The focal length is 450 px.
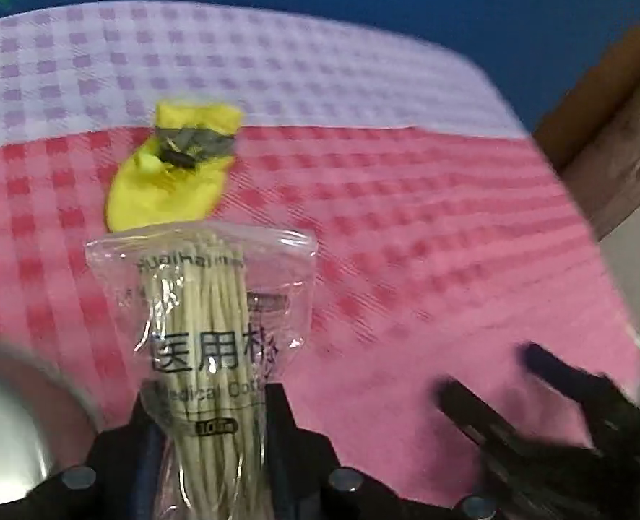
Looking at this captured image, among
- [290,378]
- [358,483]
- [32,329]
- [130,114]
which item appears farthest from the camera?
[130,114]

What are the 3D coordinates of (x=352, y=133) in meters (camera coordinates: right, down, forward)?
(0.028, -0.095, 0.329)

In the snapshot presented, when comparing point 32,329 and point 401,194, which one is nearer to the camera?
point 32,329

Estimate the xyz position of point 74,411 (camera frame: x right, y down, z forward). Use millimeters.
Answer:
(-79, 50, 124)

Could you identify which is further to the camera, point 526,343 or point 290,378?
point 526,343

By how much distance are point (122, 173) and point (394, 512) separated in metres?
0.21

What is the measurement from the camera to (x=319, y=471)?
0.08 m

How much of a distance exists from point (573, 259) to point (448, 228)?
0.565 feet

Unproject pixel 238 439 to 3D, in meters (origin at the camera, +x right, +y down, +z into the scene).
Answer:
(-0.017, 0.041, 0.094)

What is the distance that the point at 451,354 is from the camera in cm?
25.3

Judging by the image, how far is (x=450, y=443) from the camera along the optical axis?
0.22 m

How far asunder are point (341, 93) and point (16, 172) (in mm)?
258

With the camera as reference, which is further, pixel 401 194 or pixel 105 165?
pixel 401 194

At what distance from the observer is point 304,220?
25.7 cm

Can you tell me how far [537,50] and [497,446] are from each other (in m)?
0.70

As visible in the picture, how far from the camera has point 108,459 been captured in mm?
77

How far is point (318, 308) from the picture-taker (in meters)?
0.23

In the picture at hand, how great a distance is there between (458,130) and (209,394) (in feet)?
1.28

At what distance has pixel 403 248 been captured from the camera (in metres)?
0.28

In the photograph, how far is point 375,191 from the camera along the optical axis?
0.984ft

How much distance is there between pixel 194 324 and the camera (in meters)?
0.10

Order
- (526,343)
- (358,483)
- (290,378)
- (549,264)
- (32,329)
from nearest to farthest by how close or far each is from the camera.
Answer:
(358,483), (32,329), (290,378), (526,343), (549,264)

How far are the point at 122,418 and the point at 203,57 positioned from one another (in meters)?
0.26
